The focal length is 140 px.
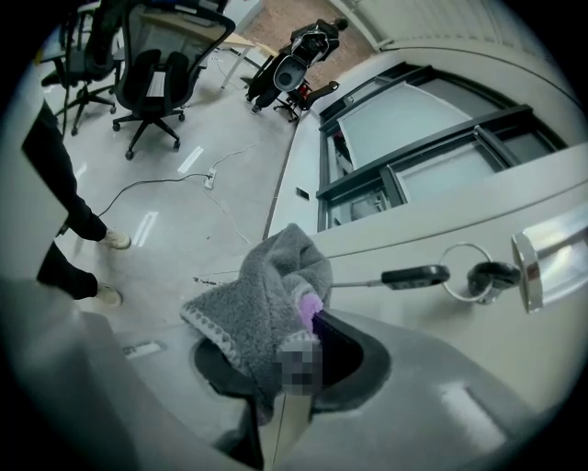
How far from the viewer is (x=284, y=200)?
3.827ft

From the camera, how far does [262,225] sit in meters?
1.201

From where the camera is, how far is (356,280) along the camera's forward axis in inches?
3.64

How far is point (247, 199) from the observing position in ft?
3.882

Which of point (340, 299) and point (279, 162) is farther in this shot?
point (279, 162)

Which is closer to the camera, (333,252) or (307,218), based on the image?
(333,252)

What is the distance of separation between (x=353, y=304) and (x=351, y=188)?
4.106 feet

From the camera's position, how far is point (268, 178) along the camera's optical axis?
1.405m

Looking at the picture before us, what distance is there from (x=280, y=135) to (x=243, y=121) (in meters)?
0.585

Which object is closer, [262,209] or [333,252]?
[333,252]

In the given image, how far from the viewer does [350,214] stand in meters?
1.188

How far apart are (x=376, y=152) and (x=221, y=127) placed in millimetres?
1612

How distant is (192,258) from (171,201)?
43.4cm

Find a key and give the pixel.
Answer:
(415, 273)

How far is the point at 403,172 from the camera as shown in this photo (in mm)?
831

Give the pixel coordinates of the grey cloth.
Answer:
(263,304)

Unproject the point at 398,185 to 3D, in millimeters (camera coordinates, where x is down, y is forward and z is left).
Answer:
(-334, 786, -706)

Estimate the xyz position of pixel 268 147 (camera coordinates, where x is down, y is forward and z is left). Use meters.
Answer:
(-1.089, 1.558, 0.327)

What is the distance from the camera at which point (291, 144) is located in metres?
1.828
